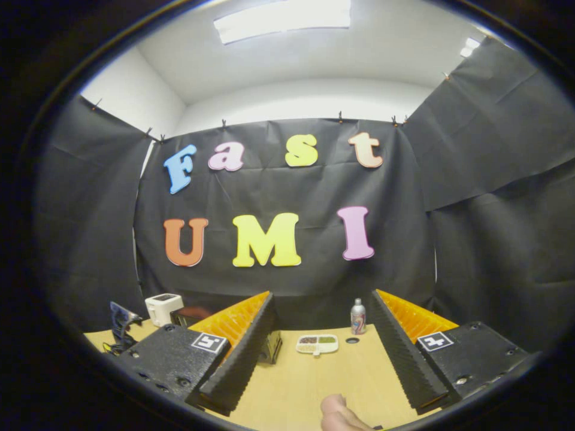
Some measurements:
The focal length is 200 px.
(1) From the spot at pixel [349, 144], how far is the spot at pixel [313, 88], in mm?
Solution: Straight line: 1267 millimeters.
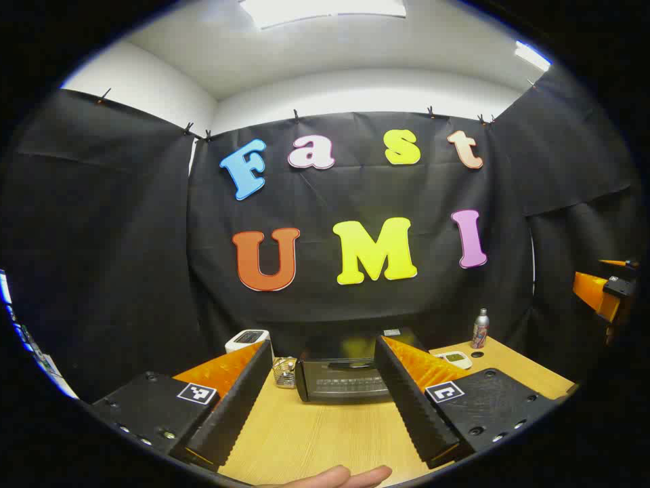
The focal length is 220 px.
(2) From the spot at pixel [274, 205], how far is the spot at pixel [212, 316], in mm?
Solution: Straight line: 671 millimeters.
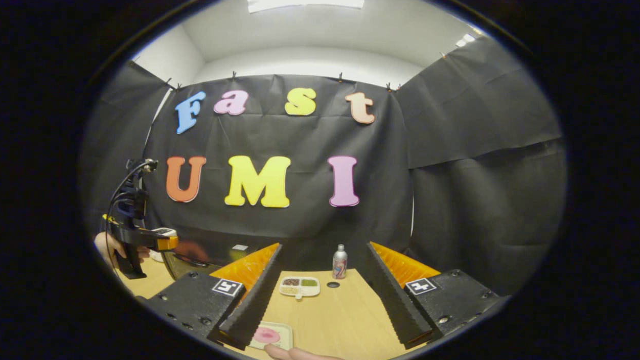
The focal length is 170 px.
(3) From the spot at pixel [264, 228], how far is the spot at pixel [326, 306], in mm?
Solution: Straight line: 543 millimeters.
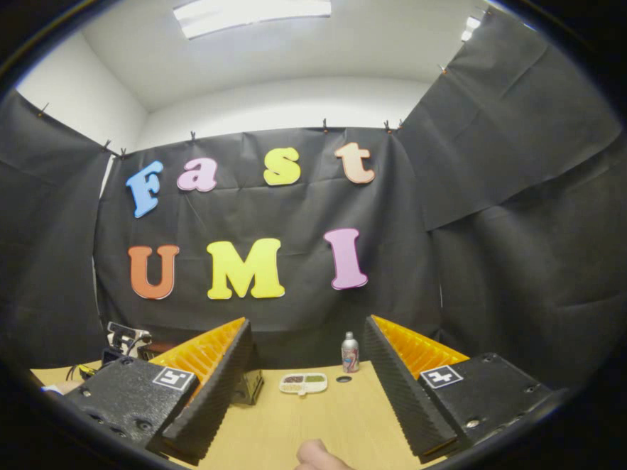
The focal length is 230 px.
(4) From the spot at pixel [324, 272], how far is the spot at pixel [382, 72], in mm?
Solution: Straight line: 2687 millimeters.
